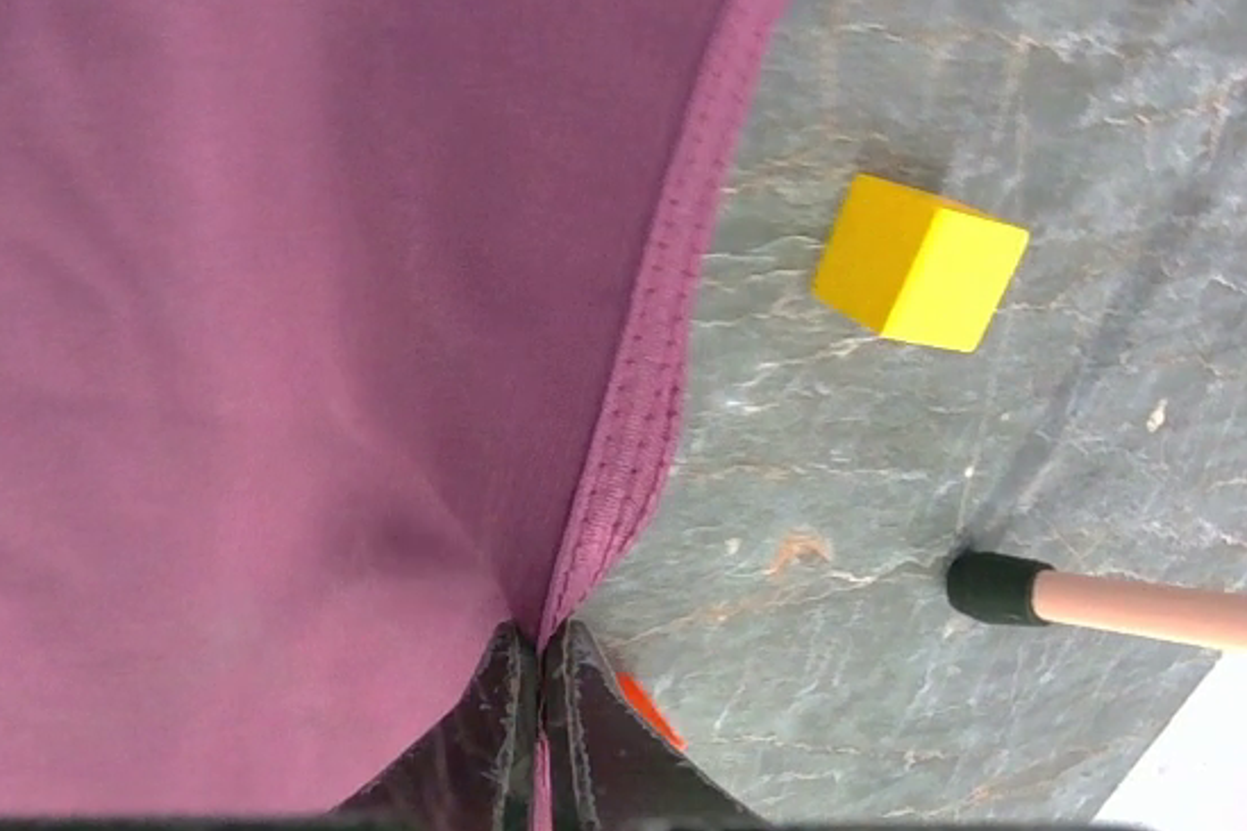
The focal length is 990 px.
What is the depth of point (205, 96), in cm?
13.7
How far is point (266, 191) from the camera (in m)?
0.147
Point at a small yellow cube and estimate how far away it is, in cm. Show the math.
Location: (918, 262)
Endpoints: (829, 236), (999, 300)
Size in pixels = √((999 − 829)² + (300 − 236)²) = 182 px
True size ≈ 3.5 cm
Depth = focal length × true size ÷ size in pixels = 990 × 3.5 ÷ 182 = 19.0 cm
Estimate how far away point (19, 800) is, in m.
0.188
